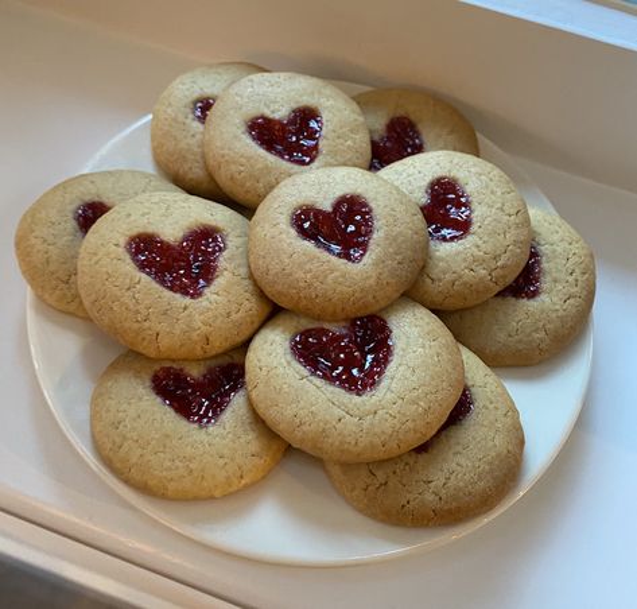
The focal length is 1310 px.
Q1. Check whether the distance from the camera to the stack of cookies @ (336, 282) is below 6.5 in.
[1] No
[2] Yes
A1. [1]

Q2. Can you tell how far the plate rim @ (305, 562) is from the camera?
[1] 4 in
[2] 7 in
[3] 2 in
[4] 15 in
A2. [4]

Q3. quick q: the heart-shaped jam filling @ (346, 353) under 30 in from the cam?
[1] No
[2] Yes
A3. [2]

